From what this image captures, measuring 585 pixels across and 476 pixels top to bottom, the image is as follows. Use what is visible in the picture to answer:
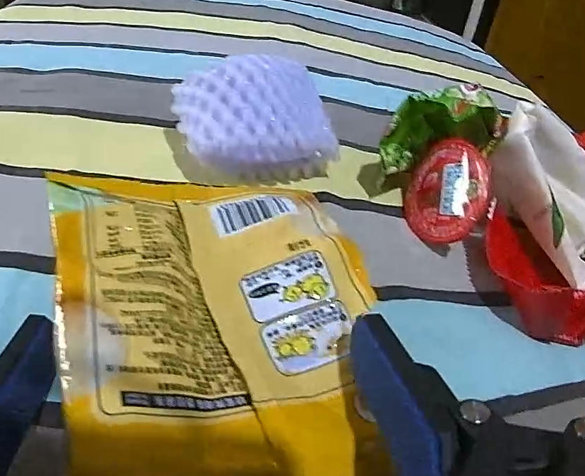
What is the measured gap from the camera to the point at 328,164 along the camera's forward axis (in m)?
0.212

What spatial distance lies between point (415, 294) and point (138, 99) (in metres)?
0.169

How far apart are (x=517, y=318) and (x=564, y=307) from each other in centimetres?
2.3

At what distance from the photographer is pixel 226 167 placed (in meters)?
0.173

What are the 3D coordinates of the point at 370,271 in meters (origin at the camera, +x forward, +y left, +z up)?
(0.164, -0.030, -0.013)

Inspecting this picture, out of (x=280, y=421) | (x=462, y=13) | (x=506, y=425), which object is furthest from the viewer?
(x=462, y=13)

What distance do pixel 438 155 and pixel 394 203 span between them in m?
0.032

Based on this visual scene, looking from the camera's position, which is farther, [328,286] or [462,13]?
[462,13]

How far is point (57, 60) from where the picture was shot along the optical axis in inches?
9.18

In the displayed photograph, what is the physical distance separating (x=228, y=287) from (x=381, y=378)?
0.058 metres

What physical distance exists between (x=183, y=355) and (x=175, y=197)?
0.072m

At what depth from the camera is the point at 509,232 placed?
0.187 metres

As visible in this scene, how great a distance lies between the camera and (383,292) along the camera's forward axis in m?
0.158

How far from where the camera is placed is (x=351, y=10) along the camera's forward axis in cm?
47.6

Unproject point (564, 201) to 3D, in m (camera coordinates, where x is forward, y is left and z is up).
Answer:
(0.193, -0.141, 0.015)

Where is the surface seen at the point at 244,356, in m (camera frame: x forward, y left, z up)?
(0.115, 0.012, -0.032)

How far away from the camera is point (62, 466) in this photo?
0.086 metres

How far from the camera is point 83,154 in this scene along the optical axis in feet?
0.562

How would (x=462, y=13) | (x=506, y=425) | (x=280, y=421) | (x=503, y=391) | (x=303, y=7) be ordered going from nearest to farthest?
(x=506, y=425) → (x=280, y=421) → (x=503, y=391) → (x=303, y=7) → (x=462, y=13)

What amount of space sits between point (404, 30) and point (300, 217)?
418 millimetres

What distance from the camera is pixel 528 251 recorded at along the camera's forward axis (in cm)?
18.8

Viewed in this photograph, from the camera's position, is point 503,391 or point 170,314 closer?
point 170,314

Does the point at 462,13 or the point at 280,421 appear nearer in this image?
the point at 280,421
